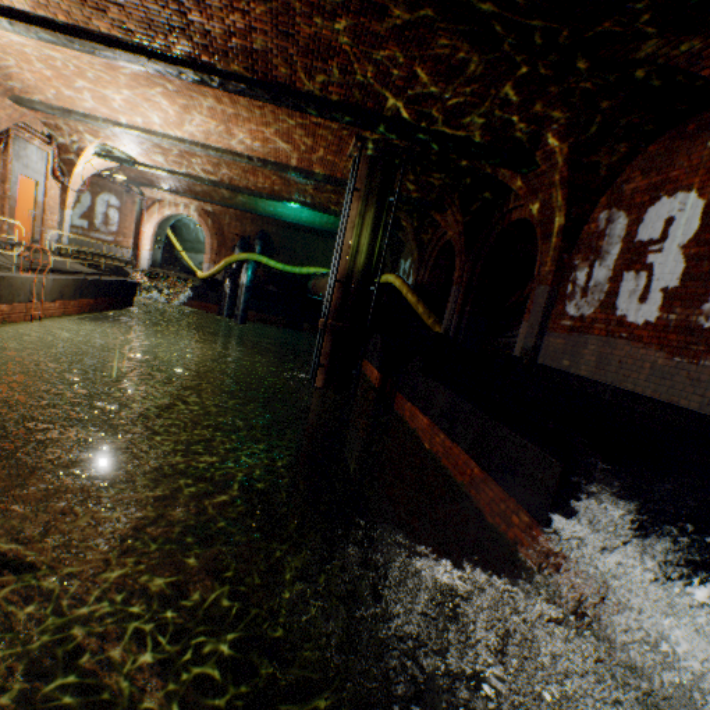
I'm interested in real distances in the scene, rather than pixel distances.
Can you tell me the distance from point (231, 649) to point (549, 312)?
8.81 metres

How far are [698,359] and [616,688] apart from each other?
4281 millimetres

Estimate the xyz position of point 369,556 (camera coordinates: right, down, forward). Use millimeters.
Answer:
(313, 4585, 9858)

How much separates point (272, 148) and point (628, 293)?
926 centimetres

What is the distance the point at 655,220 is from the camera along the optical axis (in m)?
7.16

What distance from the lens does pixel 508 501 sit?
537 cm

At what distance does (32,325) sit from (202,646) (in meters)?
9.48

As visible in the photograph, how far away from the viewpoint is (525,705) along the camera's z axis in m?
4.32

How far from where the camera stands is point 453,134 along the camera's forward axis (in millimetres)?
8430

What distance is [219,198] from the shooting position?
21.6m

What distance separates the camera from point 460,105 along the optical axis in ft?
25.1

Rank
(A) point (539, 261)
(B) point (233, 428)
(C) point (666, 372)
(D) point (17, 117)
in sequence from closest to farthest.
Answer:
1. (C) point (666, 372)
2. (A) point (539, 261)
3. (D) point (17, 117)
4. (B) point (233, 428)

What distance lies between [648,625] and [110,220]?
97.0 feet

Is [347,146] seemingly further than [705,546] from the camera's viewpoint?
Yes

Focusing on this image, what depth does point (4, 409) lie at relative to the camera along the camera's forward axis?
37.5ft

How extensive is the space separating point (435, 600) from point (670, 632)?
426cm

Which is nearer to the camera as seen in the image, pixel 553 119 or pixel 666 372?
pixel 666 372

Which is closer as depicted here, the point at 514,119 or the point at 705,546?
the point at 705,546

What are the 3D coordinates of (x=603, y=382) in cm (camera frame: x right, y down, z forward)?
(407, 47, 744)

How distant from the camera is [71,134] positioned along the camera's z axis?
1539cm

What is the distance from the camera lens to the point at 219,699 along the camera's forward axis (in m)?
6.55

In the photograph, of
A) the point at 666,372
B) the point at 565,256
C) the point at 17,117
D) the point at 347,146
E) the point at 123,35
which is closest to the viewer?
the point at 666,372

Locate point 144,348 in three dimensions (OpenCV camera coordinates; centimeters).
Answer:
(-1212, -30, 2520)
